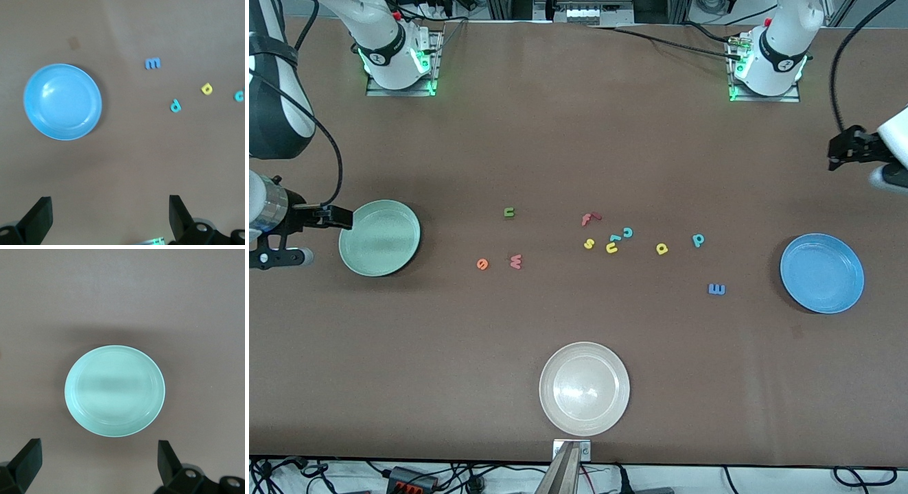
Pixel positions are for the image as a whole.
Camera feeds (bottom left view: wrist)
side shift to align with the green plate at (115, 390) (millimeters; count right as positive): 14
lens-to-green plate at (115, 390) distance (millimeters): 412
